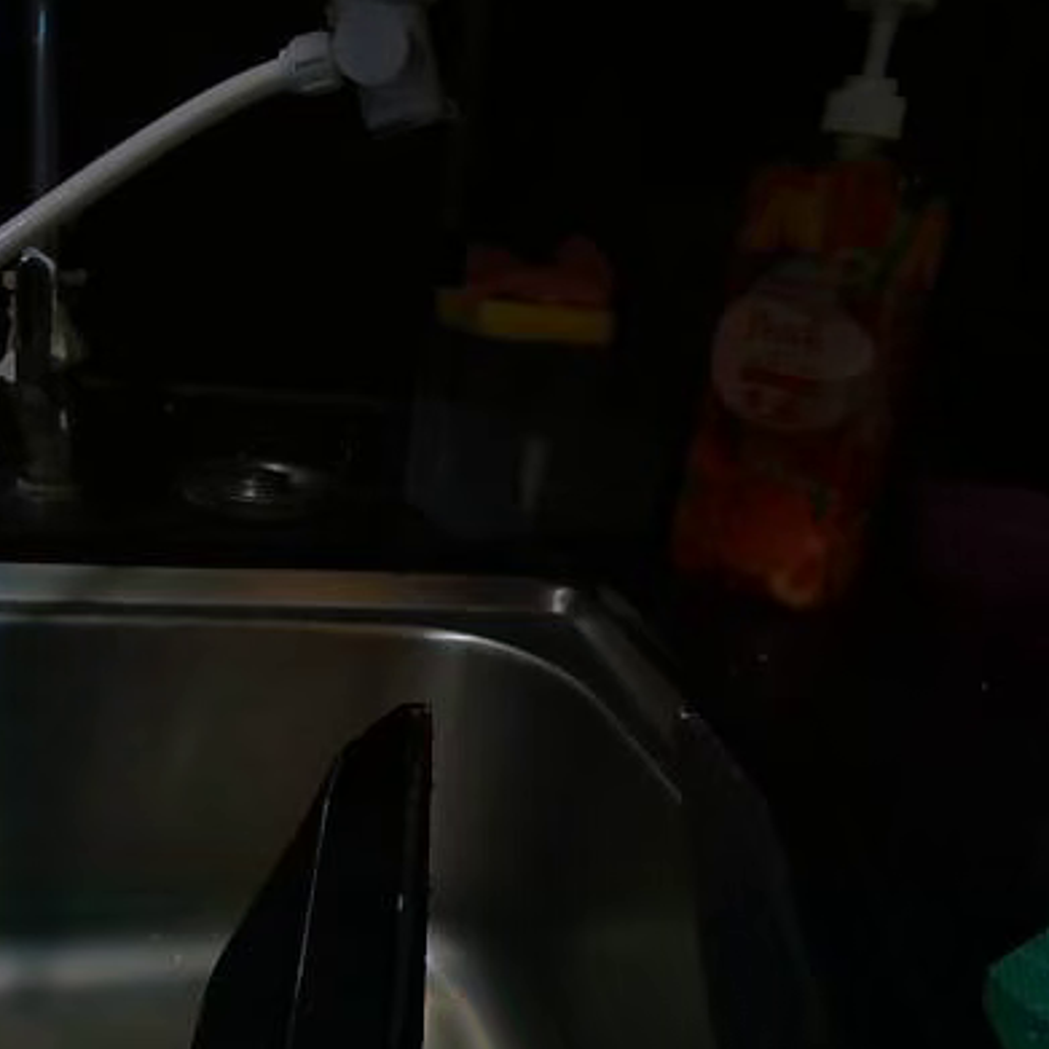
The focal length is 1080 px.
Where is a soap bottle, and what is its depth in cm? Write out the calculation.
Location: (838, 248)
Edge pixels: (733, 264), (920, 313)
Span in pixels = sqrt((920 - 733)**2 + (313 - 264)**2) = 193 px
Real span ~ 8.6 cm
Distance from the camera = focal length * real span / span in pixels = 1080 * 8.6 / 193 = 48.1 cm
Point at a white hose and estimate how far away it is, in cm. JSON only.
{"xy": [301, 68], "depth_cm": 38.4}
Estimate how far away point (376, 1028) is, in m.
0.067
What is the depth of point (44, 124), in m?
0.467
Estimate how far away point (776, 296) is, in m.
0.489
